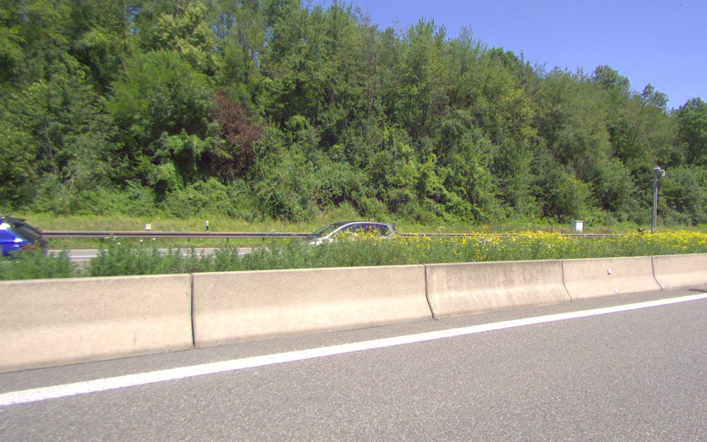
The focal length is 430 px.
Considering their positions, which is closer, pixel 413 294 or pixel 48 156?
pixel 413 294

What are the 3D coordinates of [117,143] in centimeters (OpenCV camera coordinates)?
(-1597, -504, 2955)

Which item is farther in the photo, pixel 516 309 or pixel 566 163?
pixel 566 163

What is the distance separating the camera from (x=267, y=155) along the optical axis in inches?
1394

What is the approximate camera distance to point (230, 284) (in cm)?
534

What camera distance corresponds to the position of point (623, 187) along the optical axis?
198ft

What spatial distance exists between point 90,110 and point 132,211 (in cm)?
976

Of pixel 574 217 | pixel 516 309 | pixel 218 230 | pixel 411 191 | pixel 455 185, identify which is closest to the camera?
pixel 516 309

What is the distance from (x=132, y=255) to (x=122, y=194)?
26654mm

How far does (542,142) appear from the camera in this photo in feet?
188

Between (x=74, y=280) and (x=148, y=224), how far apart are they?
19.4 m

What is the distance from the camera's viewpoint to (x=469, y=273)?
736 centimetres

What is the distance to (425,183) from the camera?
143ft

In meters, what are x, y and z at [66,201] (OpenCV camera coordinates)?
(-17.48, -1.16, 26.67)

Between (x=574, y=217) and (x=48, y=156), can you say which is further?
(x=574, y=217)

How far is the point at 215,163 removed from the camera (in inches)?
1408

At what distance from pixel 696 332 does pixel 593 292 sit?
9.30ft

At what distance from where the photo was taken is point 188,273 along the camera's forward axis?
204 inches

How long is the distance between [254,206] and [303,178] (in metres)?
6.43

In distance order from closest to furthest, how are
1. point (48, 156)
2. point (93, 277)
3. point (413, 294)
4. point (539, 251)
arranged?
point (93, 277) → point (413, 294) → point (539, 251) → point (48, 156)

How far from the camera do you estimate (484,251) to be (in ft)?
27.0

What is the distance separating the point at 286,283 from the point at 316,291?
0.46 meters

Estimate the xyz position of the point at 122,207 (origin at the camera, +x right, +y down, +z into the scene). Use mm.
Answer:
(-15227, -887, 28720)
